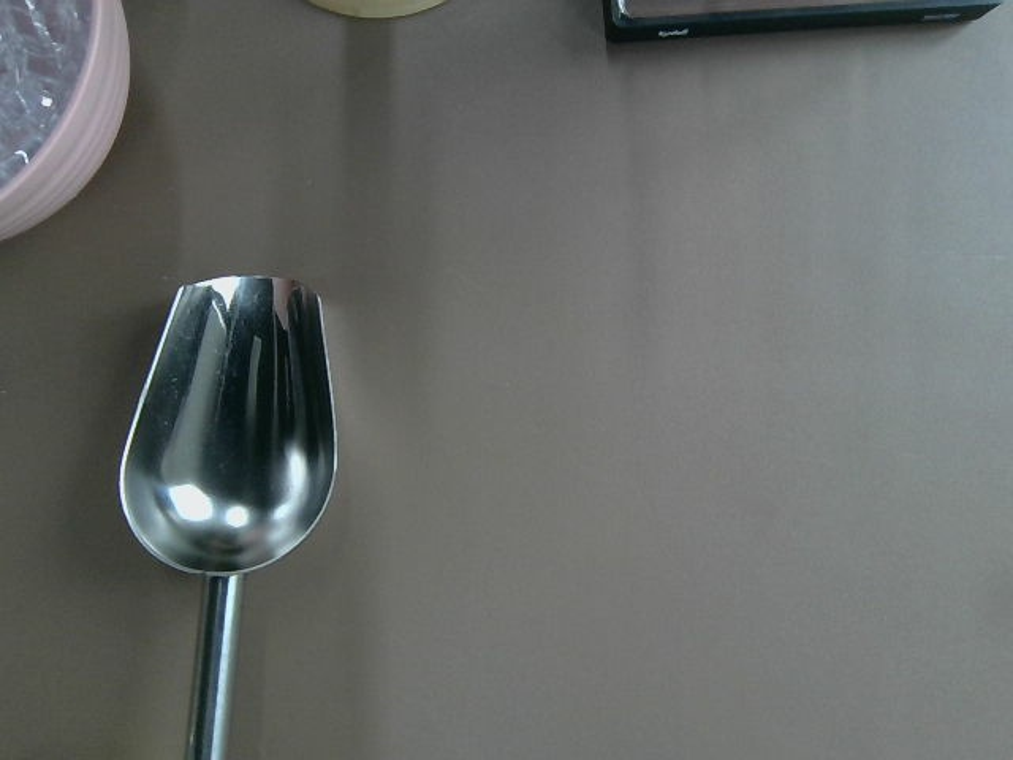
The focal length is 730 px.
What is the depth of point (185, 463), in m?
0.350
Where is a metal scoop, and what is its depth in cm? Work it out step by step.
Location: (230, 458)
Edges: (121, 483), (302, 539)
Apparent span = √((302 − 121)² + (539 − 483)²) = 189 px
Physical span ≈ 8.7 cm
Depth = focal length × physical span / apparent span = 730 × 8.7 / 189 = 33.6 cm
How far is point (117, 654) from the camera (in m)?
0.371
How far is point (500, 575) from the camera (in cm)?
38.5
